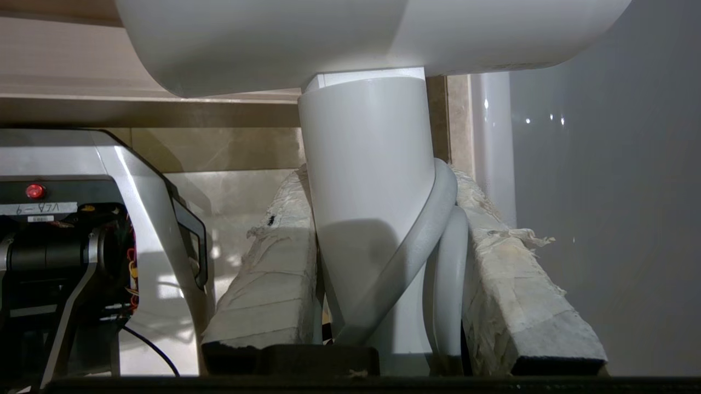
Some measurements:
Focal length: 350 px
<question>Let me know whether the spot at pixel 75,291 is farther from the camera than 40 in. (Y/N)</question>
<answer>N</answer>
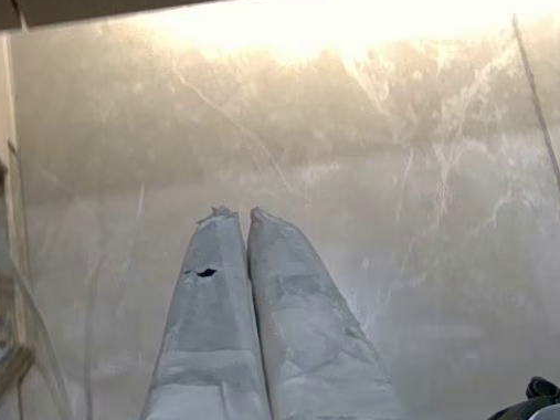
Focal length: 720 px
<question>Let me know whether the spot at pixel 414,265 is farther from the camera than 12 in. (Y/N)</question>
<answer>Y</answer>
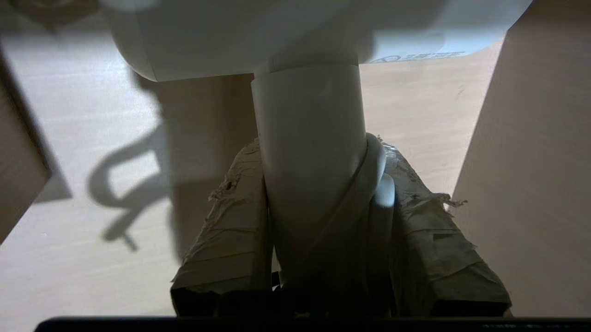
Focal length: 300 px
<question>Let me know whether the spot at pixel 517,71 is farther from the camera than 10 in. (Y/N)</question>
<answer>N</answer>
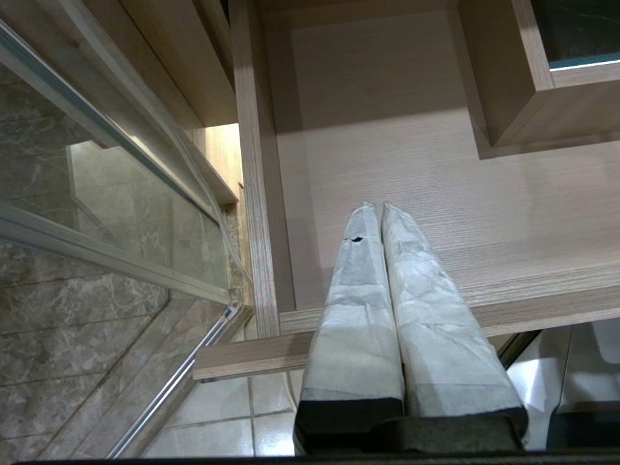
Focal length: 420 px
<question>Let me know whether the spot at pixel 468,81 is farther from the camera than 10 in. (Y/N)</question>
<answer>Y</answer>
